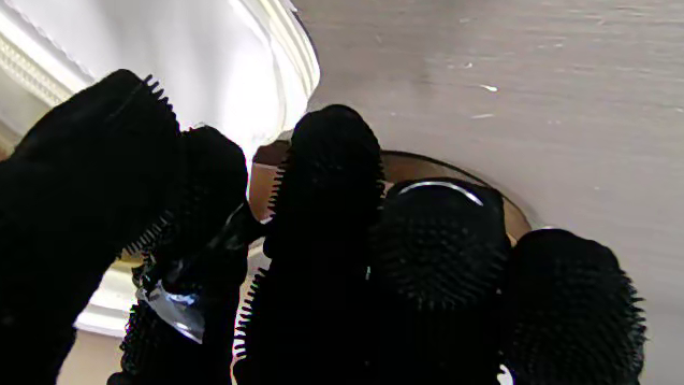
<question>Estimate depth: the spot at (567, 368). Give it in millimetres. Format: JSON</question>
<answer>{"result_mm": 91}</answer>
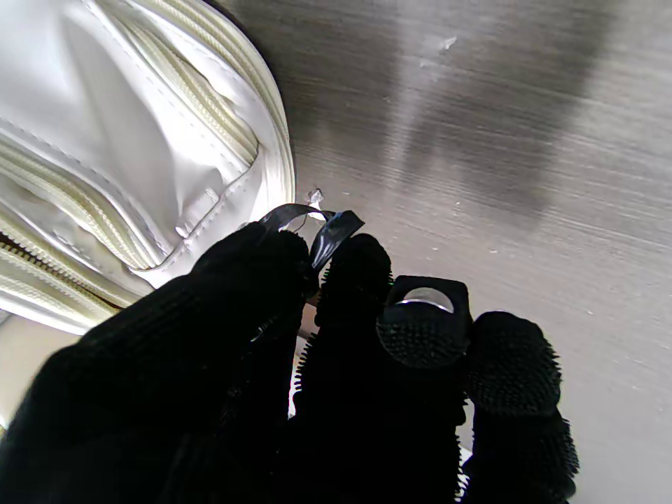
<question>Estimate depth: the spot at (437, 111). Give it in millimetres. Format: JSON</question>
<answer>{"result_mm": 113}</answer>
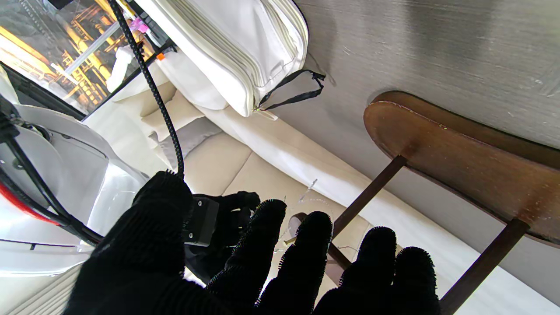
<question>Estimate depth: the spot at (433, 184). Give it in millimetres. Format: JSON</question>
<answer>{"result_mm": 327}</answer>
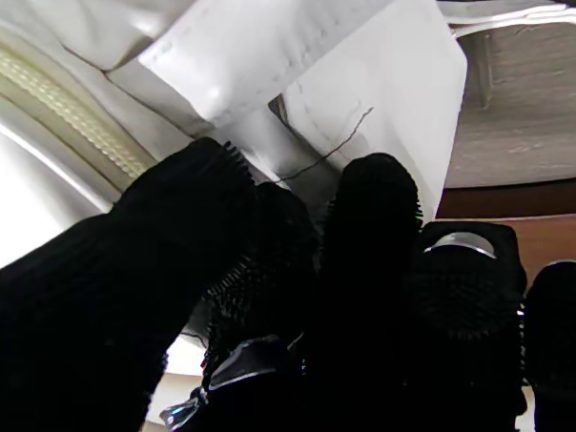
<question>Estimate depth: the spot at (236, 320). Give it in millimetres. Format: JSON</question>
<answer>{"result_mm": 104}</answer>
